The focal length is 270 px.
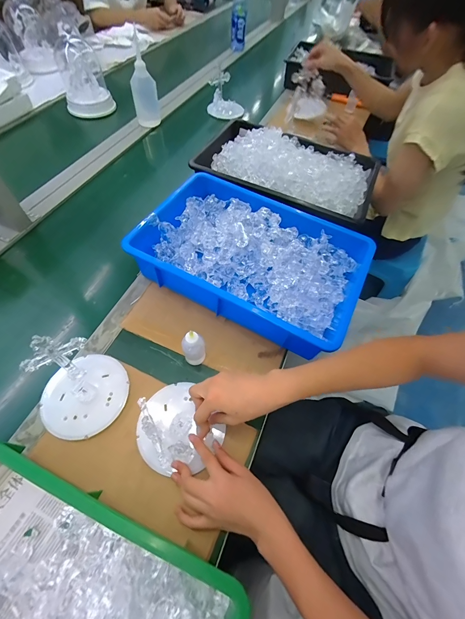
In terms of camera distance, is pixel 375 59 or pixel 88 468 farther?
pixel 375 59

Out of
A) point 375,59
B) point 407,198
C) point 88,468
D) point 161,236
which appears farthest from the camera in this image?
point 375,59

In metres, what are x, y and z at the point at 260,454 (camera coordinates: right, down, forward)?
(0.055, 0.280, 0.524)

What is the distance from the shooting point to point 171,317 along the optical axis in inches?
20.63

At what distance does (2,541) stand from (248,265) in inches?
21.06

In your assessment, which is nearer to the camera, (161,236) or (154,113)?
(161,236)

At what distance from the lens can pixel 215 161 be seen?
0.680 m

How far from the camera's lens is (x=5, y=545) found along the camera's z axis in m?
0.336

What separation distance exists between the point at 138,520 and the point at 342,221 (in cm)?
61.1

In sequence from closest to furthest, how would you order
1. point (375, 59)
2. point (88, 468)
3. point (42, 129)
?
point (88, 468) → point (42, 129) → point (375, 59)

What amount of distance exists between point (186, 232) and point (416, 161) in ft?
1.927

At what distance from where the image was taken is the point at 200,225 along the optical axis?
1.863ft

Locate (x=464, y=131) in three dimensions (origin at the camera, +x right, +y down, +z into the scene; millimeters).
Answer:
(528, -404, 620)

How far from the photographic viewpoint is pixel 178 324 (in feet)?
1.693

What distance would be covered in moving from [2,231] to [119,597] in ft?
2.384

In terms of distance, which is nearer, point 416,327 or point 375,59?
point 416,327

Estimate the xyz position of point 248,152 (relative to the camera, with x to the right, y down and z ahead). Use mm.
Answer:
(36, -359, 624)

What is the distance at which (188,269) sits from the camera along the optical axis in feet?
1.726

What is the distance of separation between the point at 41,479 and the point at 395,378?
1.423ft

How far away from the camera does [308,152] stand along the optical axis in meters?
0.617

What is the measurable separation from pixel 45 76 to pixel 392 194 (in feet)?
4.305

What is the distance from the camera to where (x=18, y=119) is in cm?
92.5

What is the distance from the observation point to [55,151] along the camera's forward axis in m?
1.026
